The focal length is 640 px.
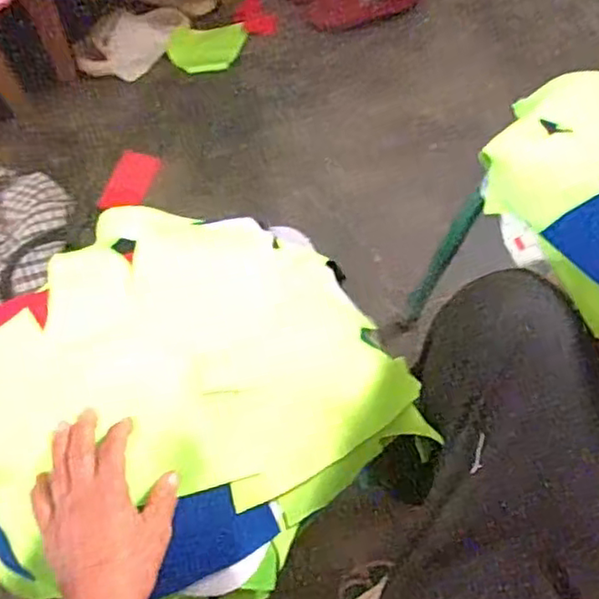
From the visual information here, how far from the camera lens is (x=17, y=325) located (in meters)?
0.570

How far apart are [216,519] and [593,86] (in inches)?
19.77

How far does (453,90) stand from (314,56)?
0.878ft

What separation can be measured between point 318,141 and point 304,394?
0.700 m

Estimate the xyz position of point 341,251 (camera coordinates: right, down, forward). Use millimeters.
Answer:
(70, -79, 1052)

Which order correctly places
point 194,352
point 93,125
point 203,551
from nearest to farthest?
point 203,551, point 194,352, point 93,125

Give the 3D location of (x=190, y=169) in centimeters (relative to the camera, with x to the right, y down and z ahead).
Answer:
(-18.9, -22.5, 110.4)

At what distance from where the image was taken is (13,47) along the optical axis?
1.072 metres

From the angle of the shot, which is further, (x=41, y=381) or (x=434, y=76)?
(x=434, y=76)

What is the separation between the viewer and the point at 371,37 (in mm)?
1199

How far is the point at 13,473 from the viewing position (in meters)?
0.521

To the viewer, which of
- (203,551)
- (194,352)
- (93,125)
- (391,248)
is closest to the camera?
(203,551)

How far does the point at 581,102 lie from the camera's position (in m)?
0.567

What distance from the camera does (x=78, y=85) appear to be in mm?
1144

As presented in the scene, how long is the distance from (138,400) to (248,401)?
9.2cm

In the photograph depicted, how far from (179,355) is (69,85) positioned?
0.785 m

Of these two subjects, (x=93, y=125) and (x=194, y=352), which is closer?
(x=194, y=352)

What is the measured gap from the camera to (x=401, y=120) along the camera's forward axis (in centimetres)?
116.1

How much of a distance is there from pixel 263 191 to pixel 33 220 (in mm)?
387

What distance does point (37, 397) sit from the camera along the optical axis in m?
0.539

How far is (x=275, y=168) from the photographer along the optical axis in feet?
3.736

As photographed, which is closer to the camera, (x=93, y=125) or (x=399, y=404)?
(x=399, y=404)

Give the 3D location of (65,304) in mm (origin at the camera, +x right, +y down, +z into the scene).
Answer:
(-208, 5, 568)
